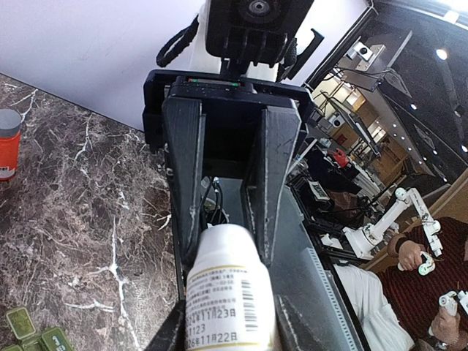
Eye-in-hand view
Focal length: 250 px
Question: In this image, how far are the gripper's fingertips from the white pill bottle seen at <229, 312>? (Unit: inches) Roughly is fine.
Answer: 1 inch.

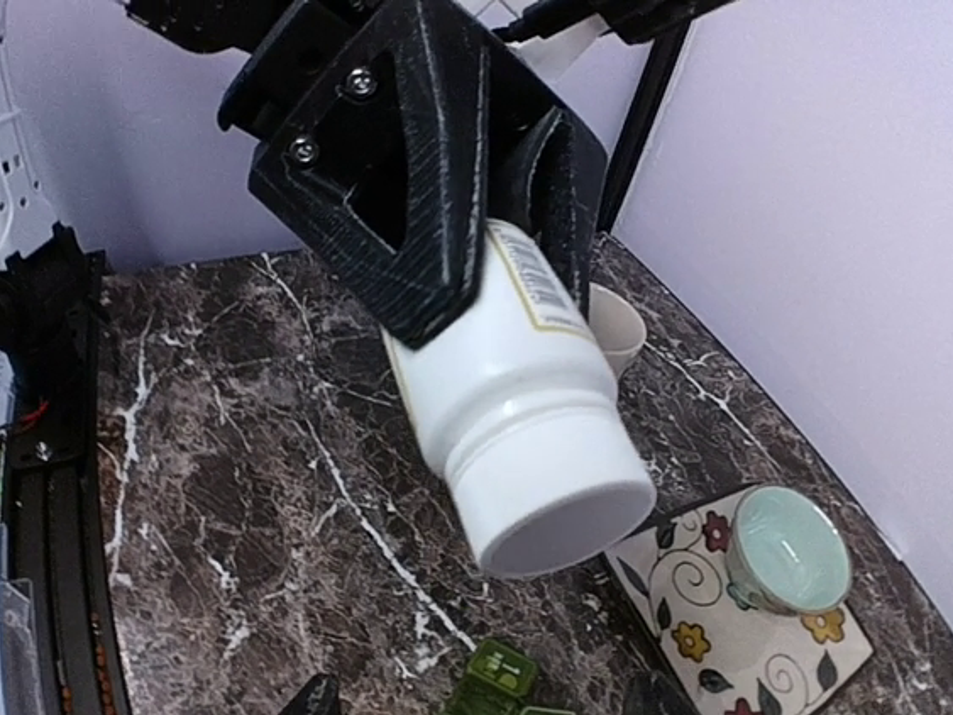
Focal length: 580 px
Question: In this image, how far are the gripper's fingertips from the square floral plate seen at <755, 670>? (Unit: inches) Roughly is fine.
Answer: 15 inches.

